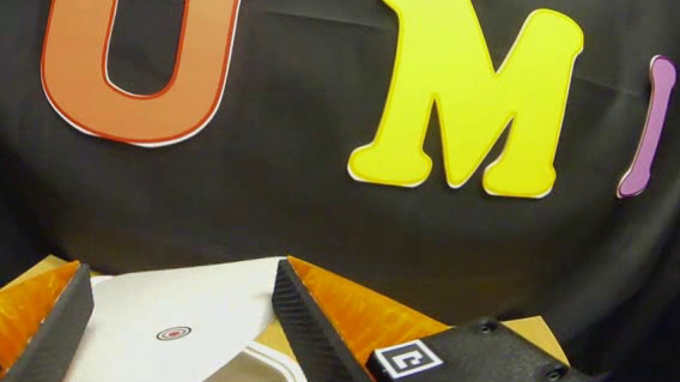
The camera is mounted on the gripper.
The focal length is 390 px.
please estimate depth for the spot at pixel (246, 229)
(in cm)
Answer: 49.5 cm
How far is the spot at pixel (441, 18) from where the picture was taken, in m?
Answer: 0.438 m
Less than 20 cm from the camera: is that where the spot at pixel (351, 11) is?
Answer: no
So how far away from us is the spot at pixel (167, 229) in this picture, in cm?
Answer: 47.2 cm
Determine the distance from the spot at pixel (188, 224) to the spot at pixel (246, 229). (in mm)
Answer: 76 mm
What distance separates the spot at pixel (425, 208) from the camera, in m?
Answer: 0.539 m
